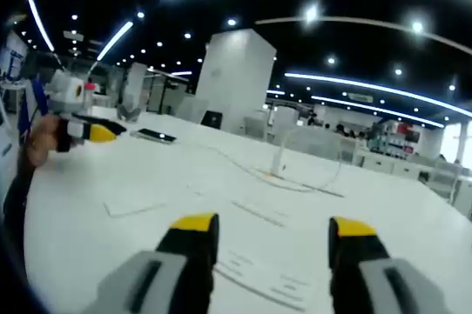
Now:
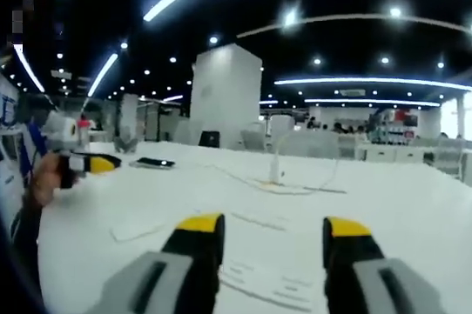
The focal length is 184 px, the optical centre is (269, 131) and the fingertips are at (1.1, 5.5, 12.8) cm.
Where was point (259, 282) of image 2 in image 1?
[258, 277]
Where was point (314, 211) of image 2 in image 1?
[313, 210]
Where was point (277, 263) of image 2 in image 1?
[276, 260]
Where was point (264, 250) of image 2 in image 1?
[263, 244]
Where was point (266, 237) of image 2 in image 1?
[266, 231]
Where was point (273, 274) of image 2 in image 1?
[272, 270]
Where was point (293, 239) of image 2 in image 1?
[291, 236]
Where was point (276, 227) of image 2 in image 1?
[275, 222]
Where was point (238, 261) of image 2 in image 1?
[236, 253]
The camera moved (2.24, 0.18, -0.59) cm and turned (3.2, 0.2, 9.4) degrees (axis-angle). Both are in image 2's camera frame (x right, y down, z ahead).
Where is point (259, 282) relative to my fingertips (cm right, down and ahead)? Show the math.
Same point in image 1: (258, 277)
Lens distortion: too large to triangulate
Depth by eye ≈ 13.7 cm
Right of the camera ≈ -1.0 cm
Down from the camera ≈ 15.0 cm
Offset = (right, down, depth) − fingertips = (-1.0, 15.0, 13.7) − (1.1, 5.5, 12.8) = (-2.1, 9.5, 0.9) cm
If I closed now, would that point be between the fingertips? no
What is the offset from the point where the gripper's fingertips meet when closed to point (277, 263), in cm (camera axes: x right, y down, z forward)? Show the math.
Same point in image 1: (276, 260)
Lens distortion: too large to triangulate
Depth by eye ≈ 16.9 cm
Right of the camera ≈ 0.9 cm
Down from the camera ≈ 15.1 cm
Offset = (right, down, depth) − fingertips = (0.9, 15.1, 16.9) − (1.1, 5.5, 12.8) = (-0.2, 9.6, 4.1) cm
If I closed now, would that point be between the fingertips? no
